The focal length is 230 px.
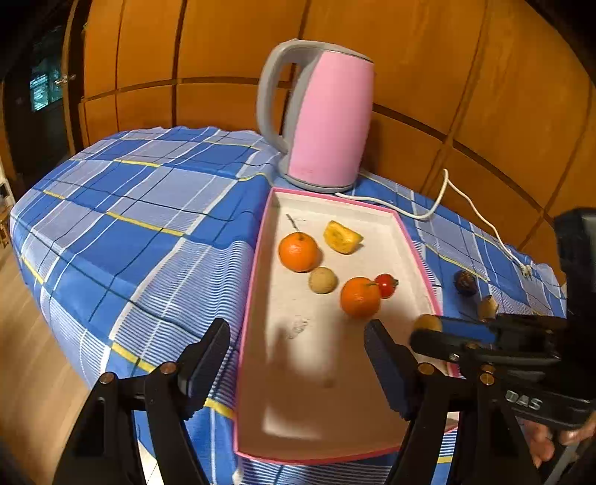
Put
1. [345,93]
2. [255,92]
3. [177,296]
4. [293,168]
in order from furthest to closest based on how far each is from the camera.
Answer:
1. [255,92]
2. [293,168]
3. [345,93]
4. [177,296]

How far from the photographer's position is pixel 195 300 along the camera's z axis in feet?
0.65

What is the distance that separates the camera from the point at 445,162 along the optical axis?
41.6 cm

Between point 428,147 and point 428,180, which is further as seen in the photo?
point 428,180

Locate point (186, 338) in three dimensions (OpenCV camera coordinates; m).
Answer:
(-0.092, 0.065, 0.170)

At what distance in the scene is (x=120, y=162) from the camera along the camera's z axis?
375mm

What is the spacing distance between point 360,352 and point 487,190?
0.54 m

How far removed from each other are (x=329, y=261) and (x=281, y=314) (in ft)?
0.30

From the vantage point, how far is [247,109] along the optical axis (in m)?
0.49

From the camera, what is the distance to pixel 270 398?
15.0 cm

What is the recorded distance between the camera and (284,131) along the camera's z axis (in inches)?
12.51

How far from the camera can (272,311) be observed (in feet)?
0.67

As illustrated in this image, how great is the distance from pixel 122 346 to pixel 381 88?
0.59 meters

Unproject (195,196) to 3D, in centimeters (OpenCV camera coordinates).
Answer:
(-15.3, -9.8, 31.5)

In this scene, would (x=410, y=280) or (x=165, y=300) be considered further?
(x=410, y=280)

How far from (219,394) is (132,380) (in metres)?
0.07

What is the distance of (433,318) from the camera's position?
0.505ft
